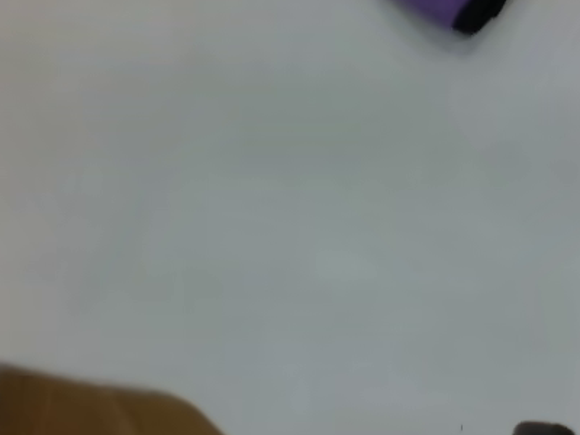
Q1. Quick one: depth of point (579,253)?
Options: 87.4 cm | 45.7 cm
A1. 45.7 cm

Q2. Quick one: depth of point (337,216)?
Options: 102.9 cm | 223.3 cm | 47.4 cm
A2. 47.4 cm

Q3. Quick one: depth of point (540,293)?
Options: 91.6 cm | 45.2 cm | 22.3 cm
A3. 45.2 cm

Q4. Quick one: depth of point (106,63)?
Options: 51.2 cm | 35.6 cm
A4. 51.2 cm

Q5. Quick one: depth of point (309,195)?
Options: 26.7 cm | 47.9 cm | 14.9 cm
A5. 47.9 cm

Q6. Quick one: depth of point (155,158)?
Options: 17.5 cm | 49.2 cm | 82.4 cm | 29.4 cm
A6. 49.2 cm

